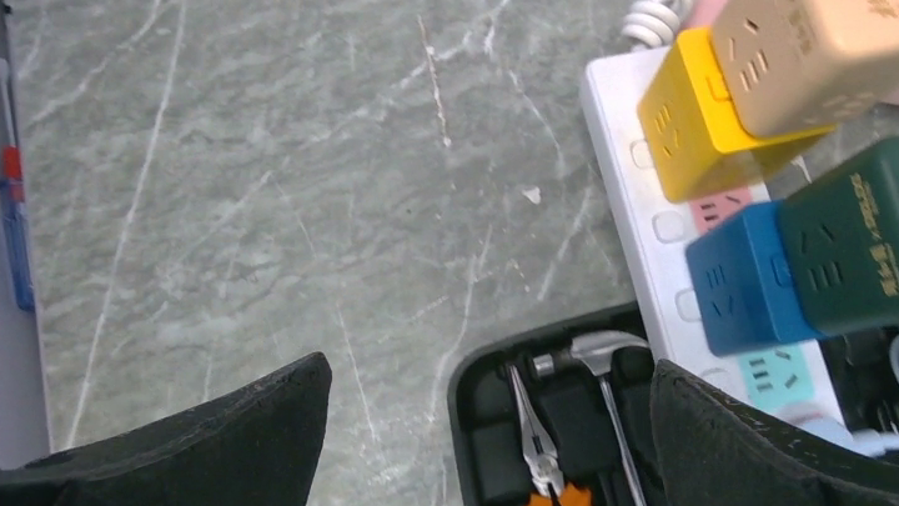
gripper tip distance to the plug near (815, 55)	14.9 cm
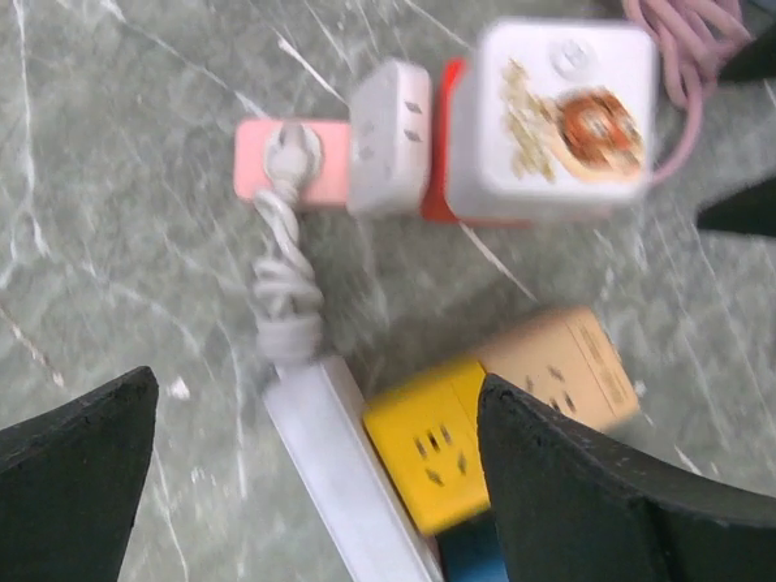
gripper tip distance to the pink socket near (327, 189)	16.4 cm
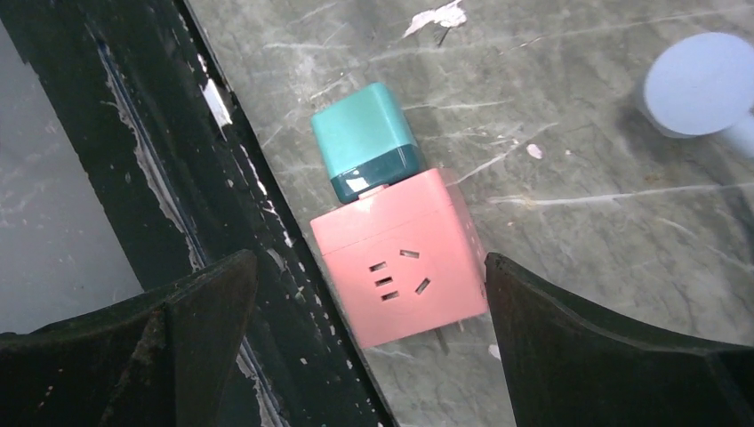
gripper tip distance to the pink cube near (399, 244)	1.4 cm
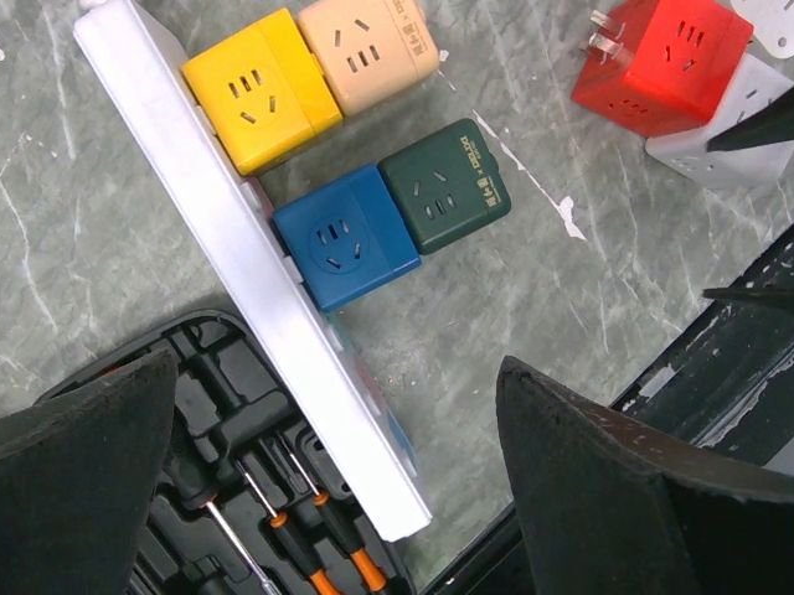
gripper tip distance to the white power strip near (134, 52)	18.0 cm
